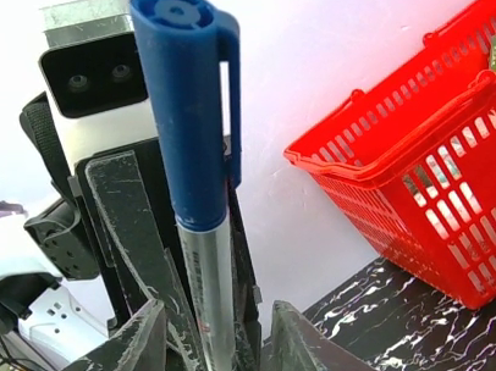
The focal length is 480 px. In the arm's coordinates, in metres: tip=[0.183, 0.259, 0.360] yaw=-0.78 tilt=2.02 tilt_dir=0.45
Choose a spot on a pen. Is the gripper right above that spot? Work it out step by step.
Pen: at (186, 37)
Where the gripper would land: (241, 340)
Offset right in the image ≈ 0.040 m, ignoring height (the point only appears left of the landing spot because of the viewpoint)
Offset up in the image ≈ -0.066 m, ignoring height (the point only appears above the landing spot because of the viewpoint)
Image right, in the arm's axes = (cos(yaw), sin(yaw)) = (cos(-0.78), sin(-0.78)) = (0.711, -0.703)
Image up, in the arm's axes = (-sin(yaw), cos(yaw)) = (0.703, 0.711)
Move = offset right × image right + offset up × image up = 0.040 × (0.711, -0.703) + (-0.066) × (0.703, 0.711) = (-0.018, -0.075) m
New position = tip + move = (0.183, 0.259) + (-0.018, -0.075) = (0.165, 0.184) m
Length of the move = √((-0.018)² + (-0.075)²) = 0.077 m
Lined up (within 0.02 m)? 0.077 ≥ 0.02, so no
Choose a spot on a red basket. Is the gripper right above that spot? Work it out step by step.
Red basket: at (468, 183)
Where the gripper would land: (241, 340)
Offset right in the image ≈ 0.196 m
Offset up in the image ≈ 0.359 m
Image right, in the arm's axes = (cos(yaw), sin(yaw)) = (cos(-0.78), sin(-0.78)) = (0.711, -0.703)
Image up, in the arm's axes = (-sin(yaw), cos(yaw)) = (0.703, 0.711)
Move = offset right × image right + offset up × image up = 0.196 × (0.711, -0.703) + 0.359 × (0.703, 0.711) = (0.392, 0.117) m
New position = tip + move = (0.183, 0.259) + (0.392, 0.117) = (0.575, 0.376) m
Length of the move = √(0.392² + 0.117²) = 0.409 m
Lined up (within 0.02 m)? 0.409 ≥ 0.02, so no
